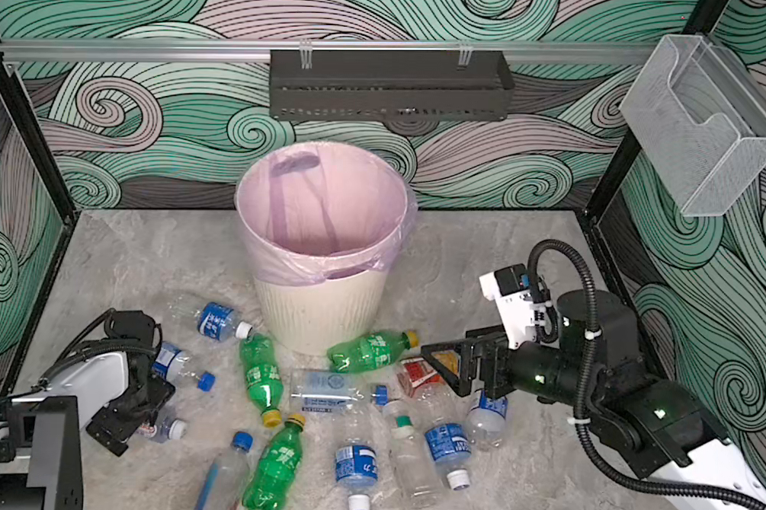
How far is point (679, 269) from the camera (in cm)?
100.8
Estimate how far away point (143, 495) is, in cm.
84.6
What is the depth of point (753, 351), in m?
0.845
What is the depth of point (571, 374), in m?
0.571
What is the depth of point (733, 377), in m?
0.885
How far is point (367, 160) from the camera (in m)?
0.917
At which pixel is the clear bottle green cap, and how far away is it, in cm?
(415, 474), 86.9 cm
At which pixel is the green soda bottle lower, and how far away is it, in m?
(278, 466), 0.816 m
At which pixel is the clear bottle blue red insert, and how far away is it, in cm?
(216, 504), 83.5 cm
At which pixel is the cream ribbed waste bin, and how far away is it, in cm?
(307, 320), 90.5 cm
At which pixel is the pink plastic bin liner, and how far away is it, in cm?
(309, 212), 102.3 cm
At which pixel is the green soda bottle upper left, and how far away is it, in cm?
(256, 349), 98.3 cm
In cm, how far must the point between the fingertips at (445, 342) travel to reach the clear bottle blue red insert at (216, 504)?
42.8
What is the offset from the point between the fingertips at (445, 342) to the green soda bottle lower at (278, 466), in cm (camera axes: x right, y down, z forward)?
-22.1, 20.0, 10.1
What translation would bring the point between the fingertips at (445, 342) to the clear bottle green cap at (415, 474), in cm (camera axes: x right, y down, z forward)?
-0.8, 23.2, 15.4
